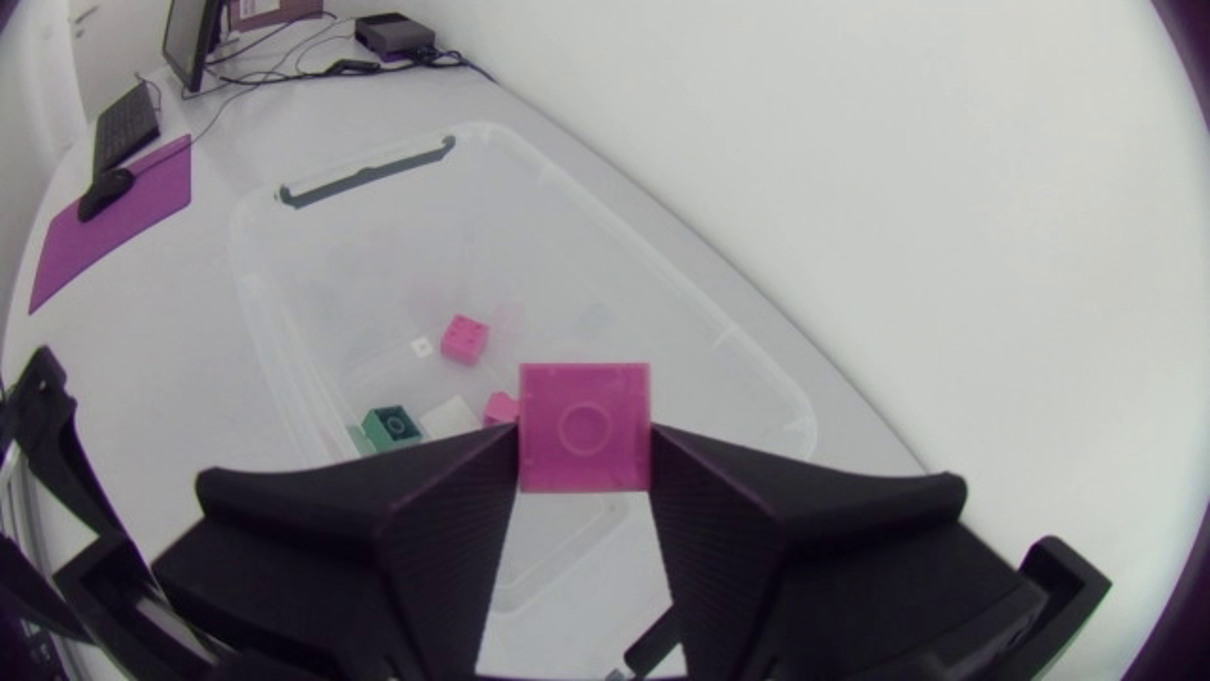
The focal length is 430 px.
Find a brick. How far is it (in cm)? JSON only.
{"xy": [581, 426], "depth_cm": 9.8}
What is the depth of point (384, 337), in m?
0.341
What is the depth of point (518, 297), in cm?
31.0
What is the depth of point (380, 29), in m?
0.690
